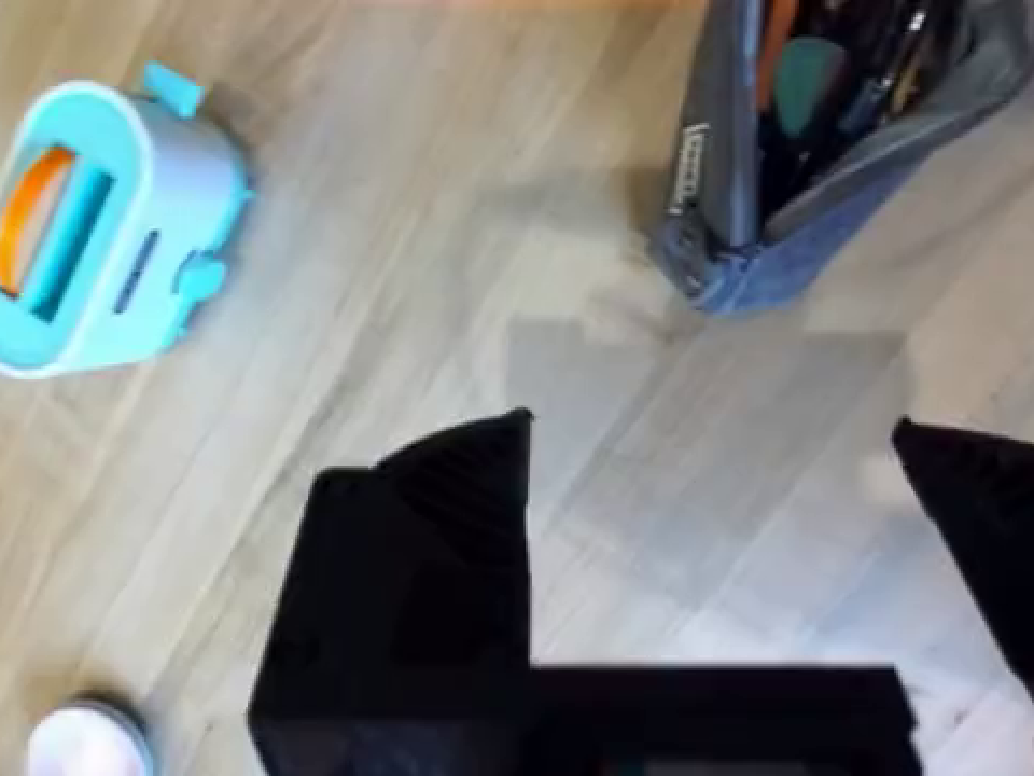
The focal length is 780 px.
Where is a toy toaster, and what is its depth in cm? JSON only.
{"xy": [93, 272], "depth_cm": 34.0}
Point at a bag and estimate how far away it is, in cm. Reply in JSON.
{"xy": [739, 257], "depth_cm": 30.1}
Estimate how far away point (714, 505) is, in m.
0.400
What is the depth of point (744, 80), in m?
0.297
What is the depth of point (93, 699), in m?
0.487
